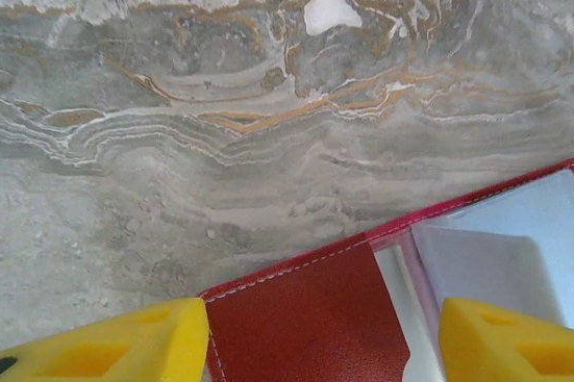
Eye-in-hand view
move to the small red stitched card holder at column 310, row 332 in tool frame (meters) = 0.00 to the left, 0.03 down and 0.03 forward
